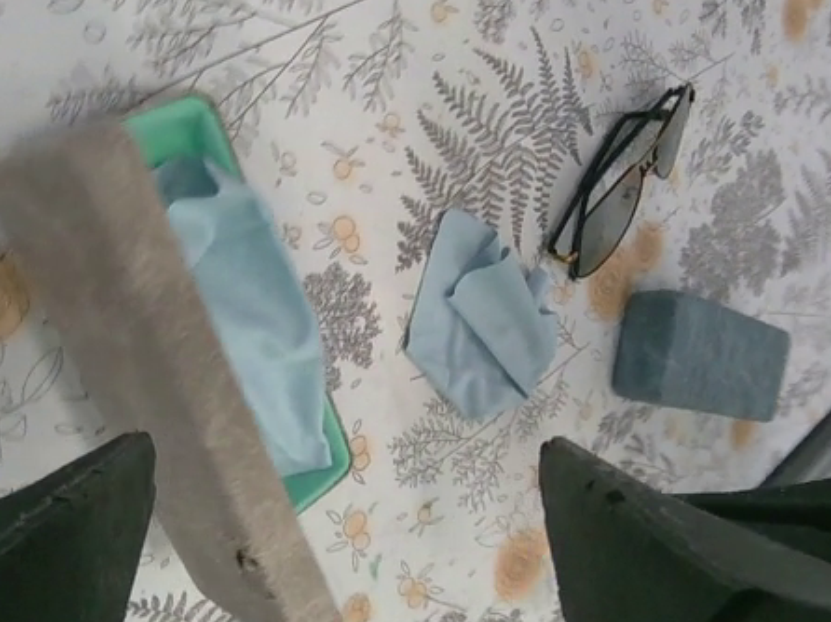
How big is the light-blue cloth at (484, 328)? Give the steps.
Real size: about 8.0 cm
Edges: (459, 411), (508, 251)
Size in pixels = sqrt((508 - 459)^2 + (411 - 251)^2) = 167 px
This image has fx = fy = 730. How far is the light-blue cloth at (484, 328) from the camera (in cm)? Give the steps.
Depth = focal length * real size / size in pixels = 730 * 8.0 / 167 = 35.0 cm
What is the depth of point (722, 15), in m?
0.46
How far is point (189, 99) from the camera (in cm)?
24.1
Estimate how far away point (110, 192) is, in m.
0.16
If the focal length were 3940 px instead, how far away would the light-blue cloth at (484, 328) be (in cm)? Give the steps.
Depth = focal length * real size / size in pixels = 3940 * 8.0 / 167 = 188.7 cm
